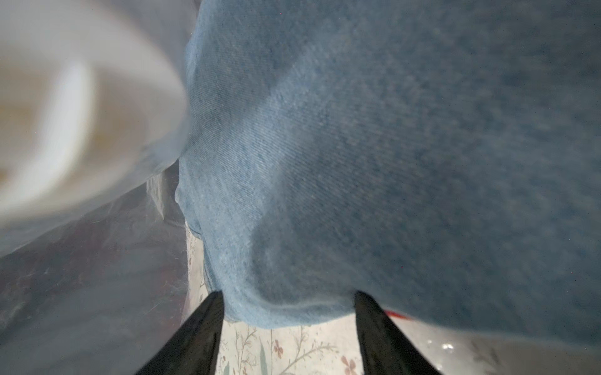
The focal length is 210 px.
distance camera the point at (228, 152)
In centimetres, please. Roughly 12.7 centimetres.
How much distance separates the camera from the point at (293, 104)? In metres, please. Roughly 0.092 metres.
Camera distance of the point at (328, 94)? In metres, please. Roughly 0.081 metres.
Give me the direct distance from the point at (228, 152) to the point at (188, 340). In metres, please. Roughly 0.089 metres.
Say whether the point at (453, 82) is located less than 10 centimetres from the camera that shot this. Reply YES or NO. YES.
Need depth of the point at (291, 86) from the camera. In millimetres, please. Roughly 92 millimetres.
